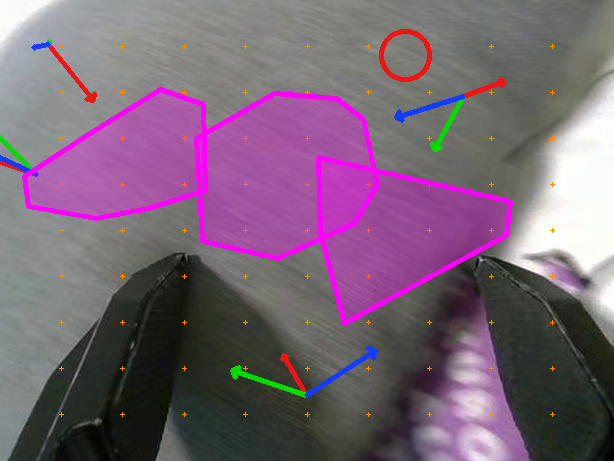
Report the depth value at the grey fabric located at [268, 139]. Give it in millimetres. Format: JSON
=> {"estimate_mm": 111}
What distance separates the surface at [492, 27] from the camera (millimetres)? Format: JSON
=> {"estimate_mm": 120}
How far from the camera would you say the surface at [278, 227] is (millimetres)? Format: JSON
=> {"estimate_mm": 107}
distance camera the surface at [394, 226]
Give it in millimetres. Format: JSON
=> {"estimate_mm": 107}
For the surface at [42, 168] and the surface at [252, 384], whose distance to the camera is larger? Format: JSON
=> {"estimate": "surface at [42, 168]"}
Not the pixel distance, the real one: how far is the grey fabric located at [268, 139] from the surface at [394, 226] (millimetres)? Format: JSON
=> {"estimate_mm": 34}
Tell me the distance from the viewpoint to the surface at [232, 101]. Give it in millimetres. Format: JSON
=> {"estimate_mm": 115}
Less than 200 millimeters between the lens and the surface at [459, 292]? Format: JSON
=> {"estimate": true}
